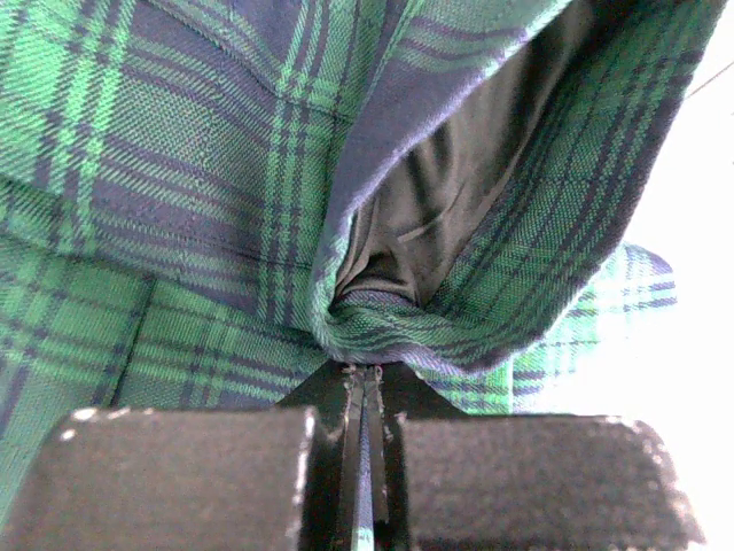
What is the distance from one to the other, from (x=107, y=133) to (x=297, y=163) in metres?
0.049

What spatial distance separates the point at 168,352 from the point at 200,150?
0.061 meters

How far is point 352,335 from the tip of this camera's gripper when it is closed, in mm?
24

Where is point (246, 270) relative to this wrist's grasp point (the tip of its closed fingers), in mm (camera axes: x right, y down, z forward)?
(-34, -18, -19)

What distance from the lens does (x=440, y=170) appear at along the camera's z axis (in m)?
0.142

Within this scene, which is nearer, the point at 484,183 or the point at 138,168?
the point at 138,168

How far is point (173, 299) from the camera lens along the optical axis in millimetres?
135

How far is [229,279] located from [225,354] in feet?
0.078

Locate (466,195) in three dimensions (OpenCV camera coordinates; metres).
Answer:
(0.032, -0.025, 0.146)

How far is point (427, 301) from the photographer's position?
146mm

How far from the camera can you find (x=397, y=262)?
0.142 metres

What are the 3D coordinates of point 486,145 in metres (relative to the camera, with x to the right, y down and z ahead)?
(0.038, -0.041, 0.144)

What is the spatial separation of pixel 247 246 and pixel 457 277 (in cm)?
6.6

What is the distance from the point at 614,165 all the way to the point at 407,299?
0.226 feet

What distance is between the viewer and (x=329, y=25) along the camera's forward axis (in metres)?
0.125

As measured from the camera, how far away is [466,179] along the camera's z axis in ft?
0.477

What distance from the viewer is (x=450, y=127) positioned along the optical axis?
5.48 inches

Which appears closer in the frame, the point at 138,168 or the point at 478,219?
the point at 138,168

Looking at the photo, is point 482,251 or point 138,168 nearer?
point 138,168

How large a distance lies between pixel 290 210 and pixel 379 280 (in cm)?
3.4

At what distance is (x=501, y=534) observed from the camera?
28 mm

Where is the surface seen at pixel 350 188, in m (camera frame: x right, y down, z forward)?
(-0.005, -0.022, 0.118)

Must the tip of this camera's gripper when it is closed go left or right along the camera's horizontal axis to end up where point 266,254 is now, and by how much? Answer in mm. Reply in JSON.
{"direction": "left", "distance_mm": 28}

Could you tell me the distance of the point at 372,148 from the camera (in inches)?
4.51
